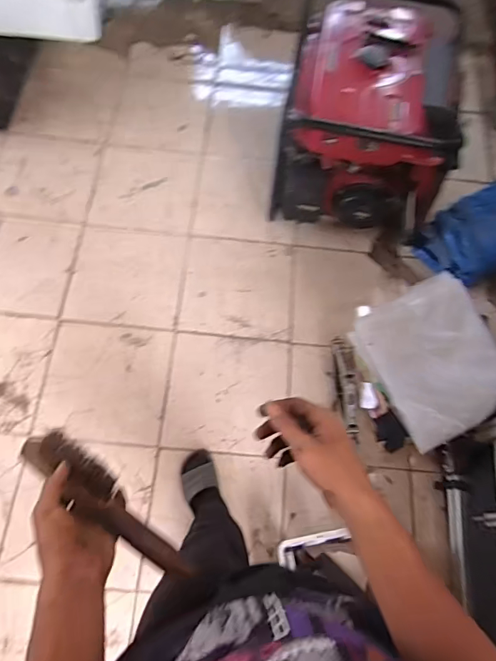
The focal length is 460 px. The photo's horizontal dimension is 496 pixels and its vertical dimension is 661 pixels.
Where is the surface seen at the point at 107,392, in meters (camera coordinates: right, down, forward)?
(-0.466, 0.206, 1.538)

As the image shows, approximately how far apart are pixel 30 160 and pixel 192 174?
61.2 cm

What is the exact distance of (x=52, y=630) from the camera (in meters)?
0.388

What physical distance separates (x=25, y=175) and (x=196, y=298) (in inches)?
31.43

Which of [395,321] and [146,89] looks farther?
[146,89]

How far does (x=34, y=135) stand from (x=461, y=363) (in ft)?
5.758

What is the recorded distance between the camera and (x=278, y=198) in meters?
1.714

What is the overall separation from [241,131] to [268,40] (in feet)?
1.440

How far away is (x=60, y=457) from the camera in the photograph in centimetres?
51.0

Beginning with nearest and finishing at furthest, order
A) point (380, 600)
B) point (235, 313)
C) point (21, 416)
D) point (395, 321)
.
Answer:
point (380, 600)
point (395, 321)
point (21, 416)
point (235, 313)

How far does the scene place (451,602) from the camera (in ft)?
1.315

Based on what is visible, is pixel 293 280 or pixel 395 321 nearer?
pixel 395 321

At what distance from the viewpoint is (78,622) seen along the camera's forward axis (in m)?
0.403

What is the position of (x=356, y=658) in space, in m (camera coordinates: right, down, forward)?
(0.079, 0.238, 0.330)

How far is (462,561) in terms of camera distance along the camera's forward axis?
4.075ft

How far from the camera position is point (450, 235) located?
1671mm

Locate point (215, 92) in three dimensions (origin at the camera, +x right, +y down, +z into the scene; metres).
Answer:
(-0.141, -1.039, 2.050)

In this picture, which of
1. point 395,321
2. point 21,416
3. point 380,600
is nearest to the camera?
point 380,600

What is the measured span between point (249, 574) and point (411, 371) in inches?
35.30

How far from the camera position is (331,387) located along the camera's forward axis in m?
1.555

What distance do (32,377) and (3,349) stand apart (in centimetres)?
13.6

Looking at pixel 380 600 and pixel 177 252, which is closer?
pixel 380 600

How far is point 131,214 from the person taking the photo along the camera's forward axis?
5.793ft
